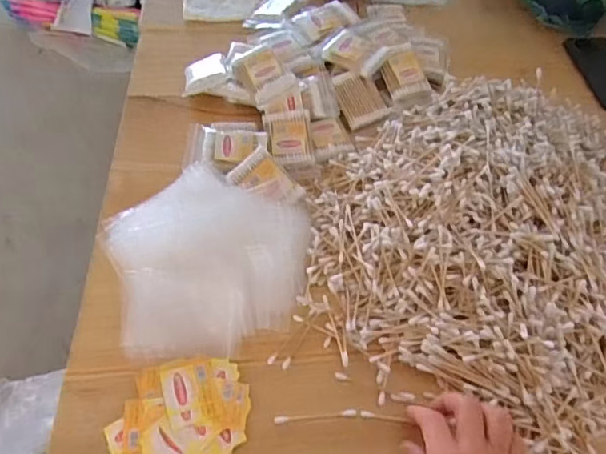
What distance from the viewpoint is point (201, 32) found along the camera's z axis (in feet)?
2.516

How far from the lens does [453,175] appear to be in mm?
552

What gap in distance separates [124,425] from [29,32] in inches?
61.83

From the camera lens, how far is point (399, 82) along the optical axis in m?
0.682

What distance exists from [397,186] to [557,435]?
0.266m

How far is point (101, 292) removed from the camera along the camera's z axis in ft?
1.729

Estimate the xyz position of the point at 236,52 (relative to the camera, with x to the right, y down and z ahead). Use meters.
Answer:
(-0.091, -0.240, 0.727)

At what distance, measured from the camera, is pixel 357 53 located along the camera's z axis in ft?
2.174

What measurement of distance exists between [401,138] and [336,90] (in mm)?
123

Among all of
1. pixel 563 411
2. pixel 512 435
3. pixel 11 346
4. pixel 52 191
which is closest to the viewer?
pixel 512 435

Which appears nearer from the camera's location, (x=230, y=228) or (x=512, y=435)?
(x=512, y=435)

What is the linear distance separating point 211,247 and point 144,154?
180 millimetres

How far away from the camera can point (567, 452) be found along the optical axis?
1.481 feet

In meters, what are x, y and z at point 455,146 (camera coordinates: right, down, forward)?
(0.162, -0.086, 0.562)

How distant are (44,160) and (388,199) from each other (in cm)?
110.7

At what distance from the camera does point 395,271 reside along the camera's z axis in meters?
0.525

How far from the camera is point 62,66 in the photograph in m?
1.554

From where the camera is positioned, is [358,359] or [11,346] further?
[11,346]

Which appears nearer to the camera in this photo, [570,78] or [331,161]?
[331,161]

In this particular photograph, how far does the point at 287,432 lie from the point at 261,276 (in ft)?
0.454

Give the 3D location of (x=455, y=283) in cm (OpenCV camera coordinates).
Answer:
(14.6, 5.3, 51.2)

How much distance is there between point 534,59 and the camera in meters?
0.795

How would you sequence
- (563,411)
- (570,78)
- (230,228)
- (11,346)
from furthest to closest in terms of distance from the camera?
(11,346) → (570,78) → (230,228) → (563,411)
